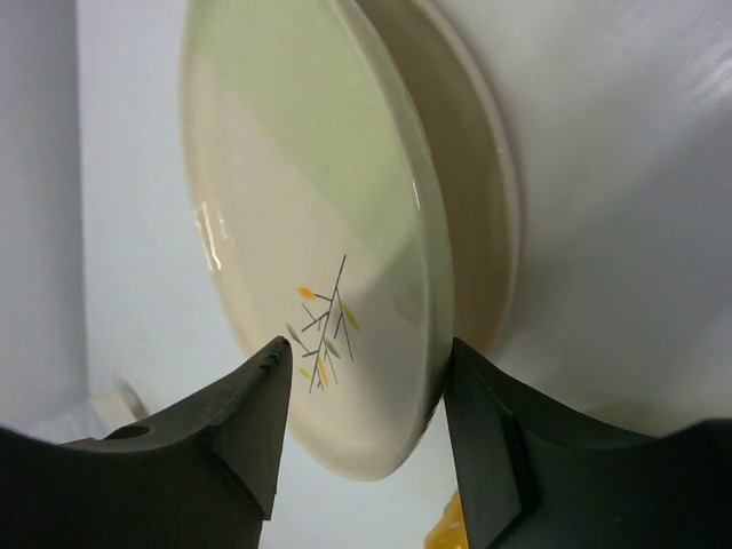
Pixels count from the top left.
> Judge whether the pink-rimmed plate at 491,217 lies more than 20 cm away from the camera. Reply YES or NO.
NO
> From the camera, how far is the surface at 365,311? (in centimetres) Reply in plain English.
From the viewpoint of this photo, the surface at 365,311 is 19.1 cm away.
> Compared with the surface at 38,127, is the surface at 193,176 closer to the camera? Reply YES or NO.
YES
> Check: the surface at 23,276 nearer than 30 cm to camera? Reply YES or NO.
NO
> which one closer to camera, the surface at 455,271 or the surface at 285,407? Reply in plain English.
Of the surface at 455,271 and the surface at 285,407, the one in front from the camera's view is the surface at 285,407.
